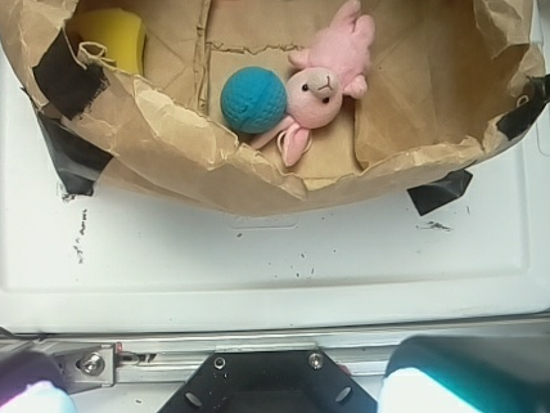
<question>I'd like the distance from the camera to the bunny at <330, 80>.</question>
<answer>0.260 metres</answer>
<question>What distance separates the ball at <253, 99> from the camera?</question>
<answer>0.252 metres</answer>
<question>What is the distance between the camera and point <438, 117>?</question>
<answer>0.300 metres</answer>
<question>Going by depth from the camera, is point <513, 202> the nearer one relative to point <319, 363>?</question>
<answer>nope</answer>
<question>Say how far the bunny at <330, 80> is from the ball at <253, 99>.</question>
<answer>0.048 metres</answer>
